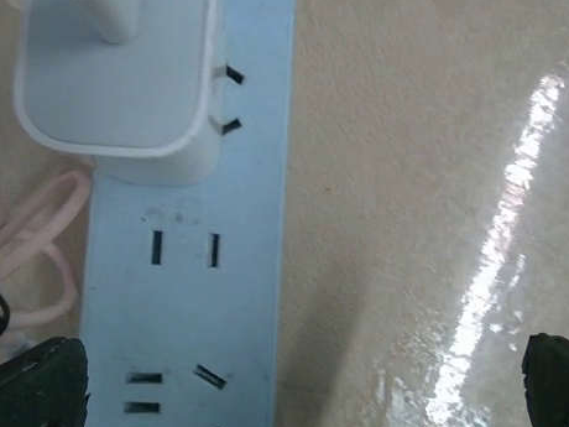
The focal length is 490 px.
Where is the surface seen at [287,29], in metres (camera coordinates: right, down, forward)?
(0.001, -0.045, 0.116)

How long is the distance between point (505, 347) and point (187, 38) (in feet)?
0.422

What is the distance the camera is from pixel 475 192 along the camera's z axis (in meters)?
0.147

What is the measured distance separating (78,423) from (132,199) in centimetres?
4.6

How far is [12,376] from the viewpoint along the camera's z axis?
0.074m

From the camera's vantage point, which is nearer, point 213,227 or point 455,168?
point 213,227

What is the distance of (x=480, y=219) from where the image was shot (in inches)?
5.78

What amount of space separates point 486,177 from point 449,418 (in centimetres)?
7.3

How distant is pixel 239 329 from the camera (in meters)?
0.111

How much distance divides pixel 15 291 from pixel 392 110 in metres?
0.119

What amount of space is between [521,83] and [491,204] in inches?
1.61

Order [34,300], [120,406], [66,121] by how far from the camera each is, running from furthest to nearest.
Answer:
1. [34,300]
2. [120,406]
3. [66,121]

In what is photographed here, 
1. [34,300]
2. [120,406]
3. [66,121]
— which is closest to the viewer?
[66,121]

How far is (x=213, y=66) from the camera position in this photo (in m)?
0.074

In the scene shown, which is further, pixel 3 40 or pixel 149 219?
pixel 3 40

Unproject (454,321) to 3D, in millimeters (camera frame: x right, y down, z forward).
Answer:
(51, 32, 144)

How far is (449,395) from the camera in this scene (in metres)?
0.143

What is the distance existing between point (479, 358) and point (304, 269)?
59 millimetres

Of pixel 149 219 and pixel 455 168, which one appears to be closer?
pixel 149 219

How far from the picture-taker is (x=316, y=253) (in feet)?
0.463

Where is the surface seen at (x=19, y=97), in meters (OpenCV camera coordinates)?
(-0.038, -0.016, 0.068)

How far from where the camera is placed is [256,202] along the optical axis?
0.370ft

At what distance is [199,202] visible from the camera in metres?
0.111
